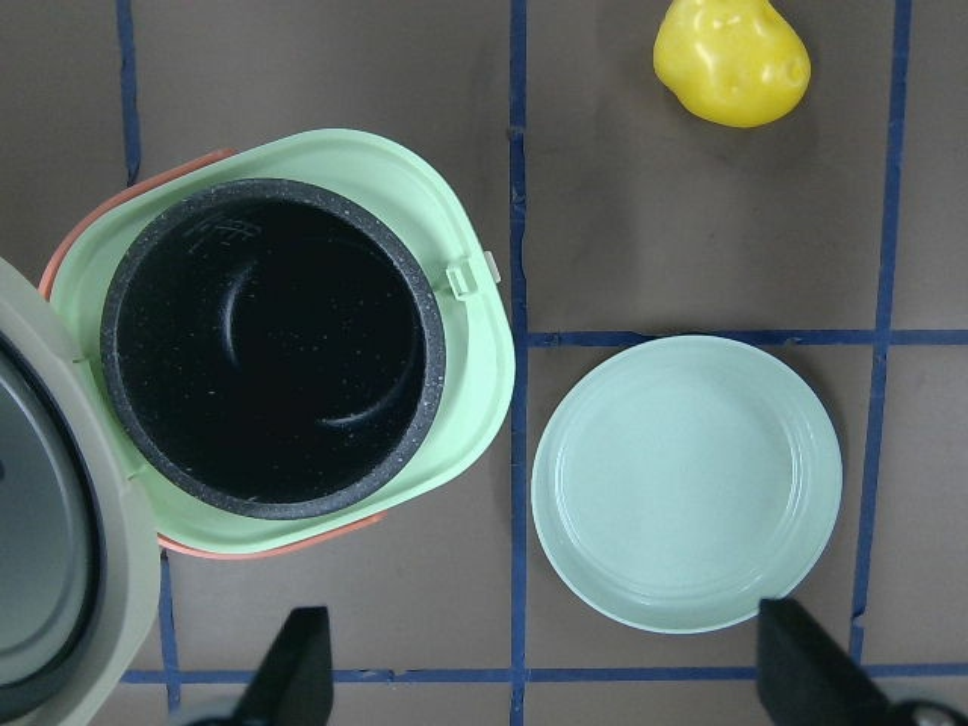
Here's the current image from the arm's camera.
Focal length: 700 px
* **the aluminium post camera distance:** not in frame
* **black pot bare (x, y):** [265, 347]
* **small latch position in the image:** [466, 276]
